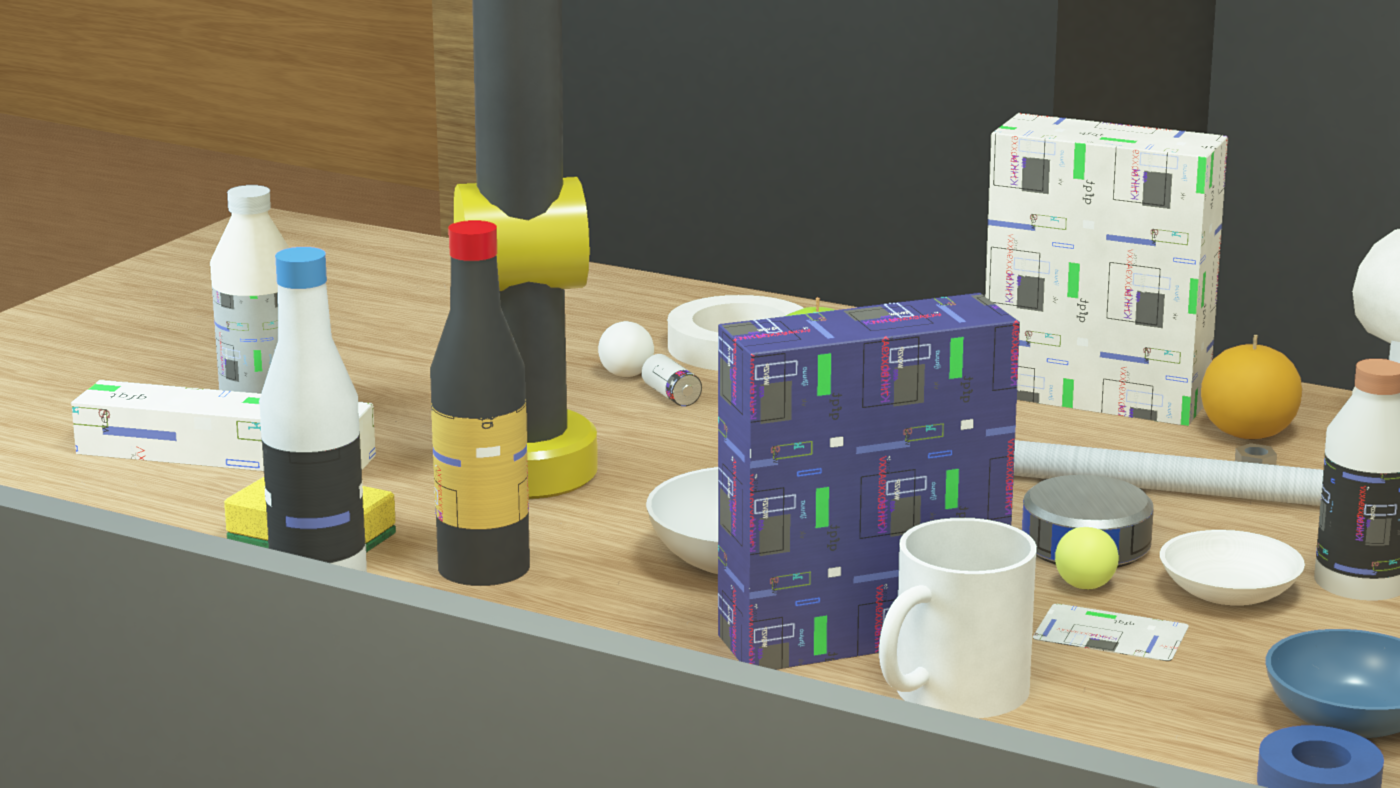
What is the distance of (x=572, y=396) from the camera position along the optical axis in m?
2.039

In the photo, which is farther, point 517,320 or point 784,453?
point 517,320

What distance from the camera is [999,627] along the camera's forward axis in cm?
153.3

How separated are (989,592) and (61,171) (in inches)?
181.21

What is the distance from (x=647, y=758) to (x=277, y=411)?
52.9 centimetres

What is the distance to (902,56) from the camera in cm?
264.4

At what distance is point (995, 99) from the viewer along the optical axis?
2611mm

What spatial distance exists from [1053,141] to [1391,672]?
0.533m

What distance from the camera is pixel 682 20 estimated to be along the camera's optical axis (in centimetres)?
275.1

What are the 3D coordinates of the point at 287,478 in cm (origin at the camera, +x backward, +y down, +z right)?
(-163.7, 5.1, -25.1)

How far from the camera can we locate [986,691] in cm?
154.5

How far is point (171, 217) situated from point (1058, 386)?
3.757 meters

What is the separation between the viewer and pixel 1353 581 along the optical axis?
1.696 meters

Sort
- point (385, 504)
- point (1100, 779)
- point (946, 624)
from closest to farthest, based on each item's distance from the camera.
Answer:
point (1100, 779), point (946, 624), point (385, 504)

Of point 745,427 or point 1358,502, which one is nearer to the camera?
point 745,427

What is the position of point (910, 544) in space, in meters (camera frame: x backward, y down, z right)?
(-1.572, 0.088, 0.123)

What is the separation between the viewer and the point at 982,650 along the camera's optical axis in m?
1.535
